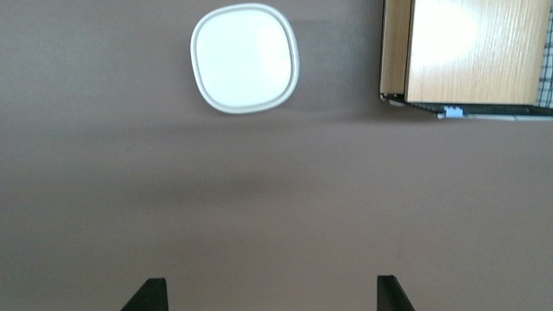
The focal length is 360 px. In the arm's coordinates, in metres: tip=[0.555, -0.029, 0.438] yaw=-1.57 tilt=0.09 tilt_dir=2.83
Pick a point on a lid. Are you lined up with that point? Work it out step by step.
Lid: at (243, 49)
Spot straight below the gripper: (300, 127)
Gap right in the picture ≈ -0.064 m
Gap up in the picture ≈ 0.118 m
Picture right, in the arm's axes = (cos(yaw), sin(yaw)) = (cos(-1.57), sin(-1.57)) = (0.001, -1.000)
Picture up, in the arm's axes = (-sin(yaw), cos(yaw)) = (1.000, 0.001)
Move = gap right × picture right + gap up × picture up = -0.064 × (0.001, -1.000) + 0.118 × (1.000, 0.001) = (0.118, 0.064) m
New position = tip + move = (0.555, -0.029) + (0.118, 0.064) = (0.673, 0.035) m
Length of the move = √(0.118² + 0.064²) = 0.134 m
Lined up (within 0.02 m)? 0.134 ≥ 0.02, so no
